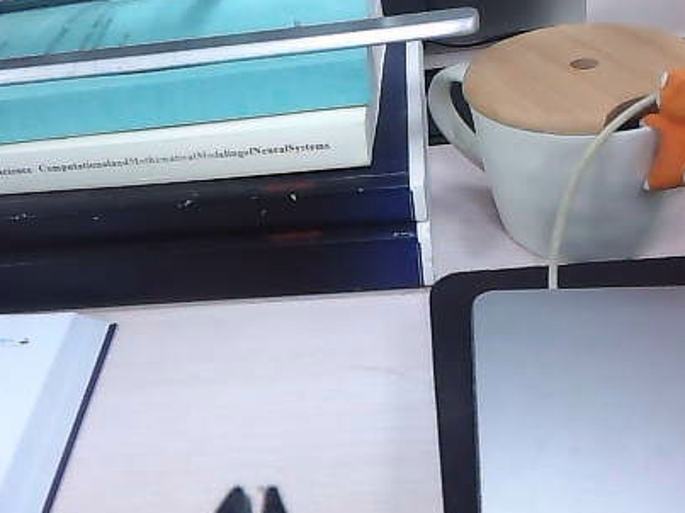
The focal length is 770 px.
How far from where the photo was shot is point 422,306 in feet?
1.13

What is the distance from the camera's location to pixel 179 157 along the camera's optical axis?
0.36 meters

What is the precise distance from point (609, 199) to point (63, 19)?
0.31 metres

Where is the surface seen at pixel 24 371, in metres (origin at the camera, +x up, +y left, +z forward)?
(-0.048, 0.133, 0.328)

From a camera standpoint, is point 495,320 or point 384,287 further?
point 384,287

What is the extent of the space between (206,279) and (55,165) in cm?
9.2

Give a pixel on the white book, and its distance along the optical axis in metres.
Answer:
[121, 158], 0.361 metres

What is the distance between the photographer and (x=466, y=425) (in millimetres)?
283

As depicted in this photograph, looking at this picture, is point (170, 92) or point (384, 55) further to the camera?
point (384, 55)

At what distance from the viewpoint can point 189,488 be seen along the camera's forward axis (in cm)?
28.3

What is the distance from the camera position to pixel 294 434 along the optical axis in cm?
29.6

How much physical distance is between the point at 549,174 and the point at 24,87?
243 mm

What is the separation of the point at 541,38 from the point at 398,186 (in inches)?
4.04

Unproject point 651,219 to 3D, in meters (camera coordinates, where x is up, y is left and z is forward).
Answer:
(0.016, -0.131, 0.329)

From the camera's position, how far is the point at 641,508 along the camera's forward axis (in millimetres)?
230

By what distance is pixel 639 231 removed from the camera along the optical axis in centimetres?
33.4

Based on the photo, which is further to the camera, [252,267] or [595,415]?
[252,267]

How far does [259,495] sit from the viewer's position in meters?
0.28
